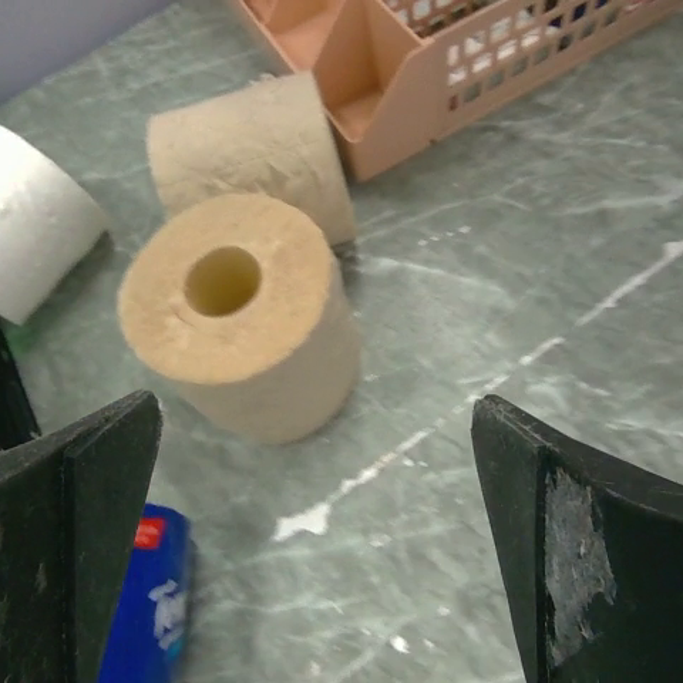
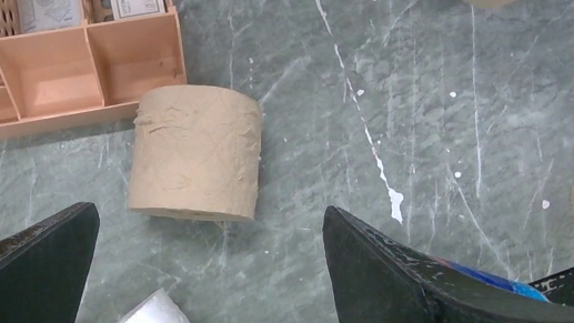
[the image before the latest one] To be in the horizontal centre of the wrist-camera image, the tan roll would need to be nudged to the right.
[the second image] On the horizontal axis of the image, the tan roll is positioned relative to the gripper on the left.
